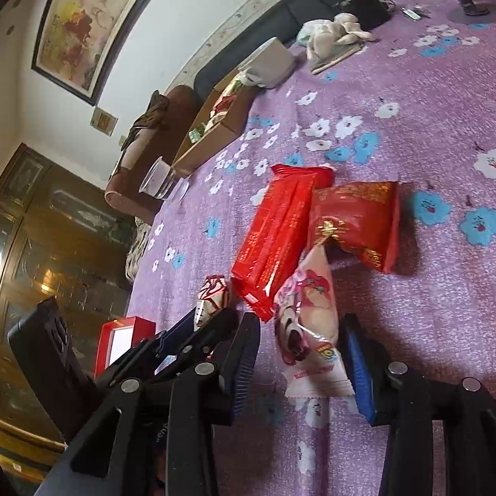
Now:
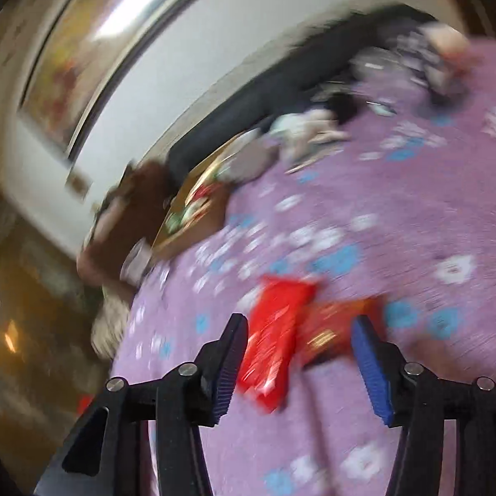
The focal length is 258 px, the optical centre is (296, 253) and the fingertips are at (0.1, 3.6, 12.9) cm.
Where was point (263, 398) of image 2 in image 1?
[263, 301]
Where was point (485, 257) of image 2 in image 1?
out of view
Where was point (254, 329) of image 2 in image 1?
[260, 224]
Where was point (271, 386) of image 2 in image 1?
[273, 286]
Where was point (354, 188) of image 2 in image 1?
[380, 79]
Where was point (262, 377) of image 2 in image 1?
[265, 275]
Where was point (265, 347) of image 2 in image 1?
[269, 243]
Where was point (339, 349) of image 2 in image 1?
[350, 244]
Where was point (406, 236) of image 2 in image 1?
[438, 125]
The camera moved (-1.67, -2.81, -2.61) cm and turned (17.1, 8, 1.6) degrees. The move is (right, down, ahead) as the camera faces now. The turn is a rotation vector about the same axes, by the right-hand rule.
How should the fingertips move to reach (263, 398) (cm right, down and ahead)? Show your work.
Same point in image 1: (263, 301)
Lens distortion: too large to triangulate
Depth ~ 16.7 cm
Right of the camera ~ -2.5 cm
Down from the camera ~ 10.7 cm
From the fingertips = (right, down, depth) - fingertips = (-2.5, 10.7, 16.7) - (0.1, 3.6, 12.9) = (-2.6, 7.1, 3.8) cm
Would the fingertips close on that exact spot? no
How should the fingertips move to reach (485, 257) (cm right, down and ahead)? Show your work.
Same point in image 1: out of view, so can't triangulate
Depth ~ 13.8 cm
Right of the camera ~ 12.6 cm
Down from the camera ~ 0.3 cm
From the fingertips = (right, down, depth) - fingertips = (12.6, 0.3, 13.8) - (0.1, 3.6, 12.9) = (12.5, -3.3, 0.9) cm
Would the fingertips close on that exact spot? no
